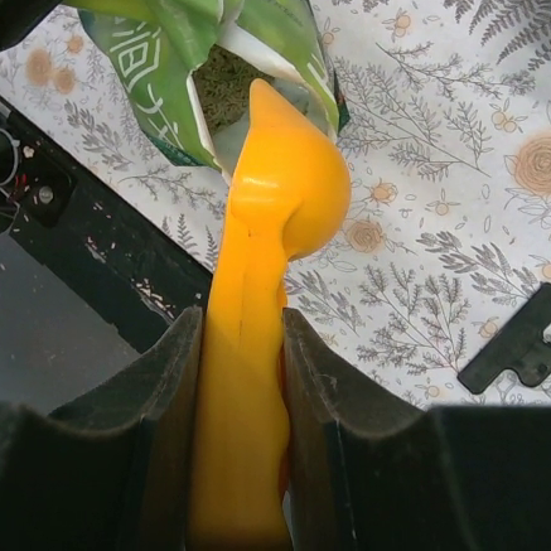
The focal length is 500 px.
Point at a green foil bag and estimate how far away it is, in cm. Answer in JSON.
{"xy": [191, 20], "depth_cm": 23.6}
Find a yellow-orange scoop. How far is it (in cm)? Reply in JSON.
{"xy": [289, 197], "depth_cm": 17.6}
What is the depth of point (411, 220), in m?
0.398
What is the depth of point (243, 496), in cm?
10.0
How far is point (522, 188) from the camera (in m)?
0.364
